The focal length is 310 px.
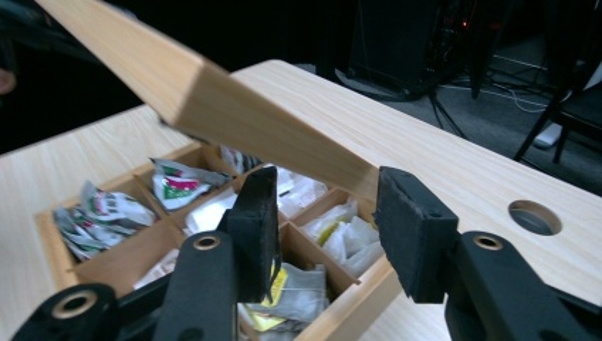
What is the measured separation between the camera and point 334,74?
1725mm

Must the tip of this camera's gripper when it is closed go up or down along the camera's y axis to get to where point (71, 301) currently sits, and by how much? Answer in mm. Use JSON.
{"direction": "down", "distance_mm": 17}

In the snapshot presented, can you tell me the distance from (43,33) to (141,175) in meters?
0.131

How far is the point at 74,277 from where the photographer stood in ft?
0.681

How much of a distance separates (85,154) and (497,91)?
208.5 centimetres

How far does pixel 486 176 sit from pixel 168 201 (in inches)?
14.38

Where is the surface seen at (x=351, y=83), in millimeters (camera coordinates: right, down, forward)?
(301, -514, 1823)

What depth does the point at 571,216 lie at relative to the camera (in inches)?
13.02

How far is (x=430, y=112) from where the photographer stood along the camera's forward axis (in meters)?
1.663

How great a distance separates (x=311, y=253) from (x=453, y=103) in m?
1.796

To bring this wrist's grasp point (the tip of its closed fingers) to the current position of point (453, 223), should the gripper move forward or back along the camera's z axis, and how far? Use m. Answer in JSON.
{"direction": "back", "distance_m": 0.044}

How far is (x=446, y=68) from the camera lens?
5.981ft

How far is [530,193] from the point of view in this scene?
0.357 m

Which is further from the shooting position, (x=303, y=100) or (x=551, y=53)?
(x=551, y=53)

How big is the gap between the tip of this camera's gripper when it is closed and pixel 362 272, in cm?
12.9

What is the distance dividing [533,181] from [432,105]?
57.52 inches

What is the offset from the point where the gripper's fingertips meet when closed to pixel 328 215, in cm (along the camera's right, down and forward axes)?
(1.5, 3.2, 14.9)

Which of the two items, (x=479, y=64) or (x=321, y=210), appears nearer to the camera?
(x=321, y=210)

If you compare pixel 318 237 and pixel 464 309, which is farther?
pixel 318 237

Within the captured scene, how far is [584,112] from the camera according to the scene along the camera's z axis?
0.887m

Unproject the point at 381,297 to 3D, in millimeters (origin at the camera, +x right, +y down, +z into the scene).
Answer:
(59, 93, 225)

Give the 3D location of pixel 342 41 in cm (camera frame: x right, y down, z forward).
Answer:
(23.0, -69.5, 167.0)

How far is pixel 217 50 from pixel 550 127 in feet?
5.221

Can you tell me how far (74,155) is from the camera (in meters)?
0.433

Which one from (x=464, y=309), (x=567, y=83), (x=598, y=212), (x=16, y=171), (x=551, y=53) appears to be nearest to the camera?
(x=464, y=309)

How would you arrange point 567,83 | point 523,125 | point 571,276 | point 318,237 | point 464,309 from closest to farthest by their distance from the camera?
point 464,309 < point 318,237 < point 571,276 < point 567,83 < point 523,125

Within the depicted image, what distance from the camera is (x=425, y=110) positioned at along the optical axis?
1.680 m
